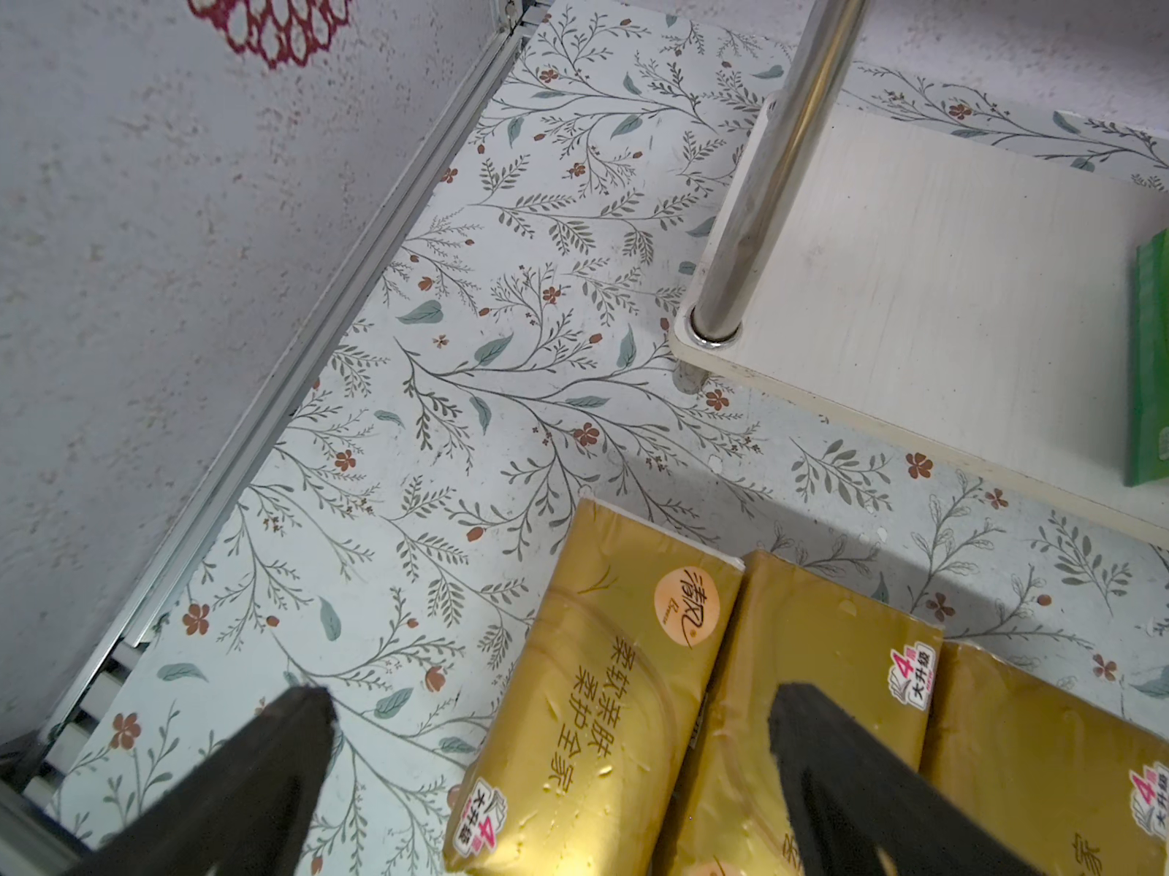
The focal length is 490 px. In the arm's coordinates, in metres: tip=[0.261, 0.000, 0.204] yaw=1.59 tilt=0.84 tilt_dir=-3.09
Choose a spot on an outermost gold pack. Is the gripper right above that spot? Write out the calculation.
Outermost gold pack: at (618, 653)
Spot straight below the gripper: (576, 669)
Error right in the picture ≈ 0.018 m
Error up in the picture ≈ 0.007 m
Picture right, in the arm's axes = (cos(yaw), sin(yaw)) = (cos(1.59), sin(1.59)) = (-0.019, 1.000)
Picture up, in the arm's axes = (-sin(yaw), cos(yaw)) = (-1.000, -0.019)
Move = error right × picture right + error up × picture up = 0.018 × (-0.019, 1.000) + 0.007 × (-1.000, -0.019) = (-0.007, 0.018) m
Goal = tip + move = (0.261, 0.000) + (-0.007, 0.018) = (0.254, 0.018) m
Distance to move = √((-0.007)² + 0.018²) = 0.019 m
Lined up (within 0.02 m)? 0.019 < 0.02, so yes
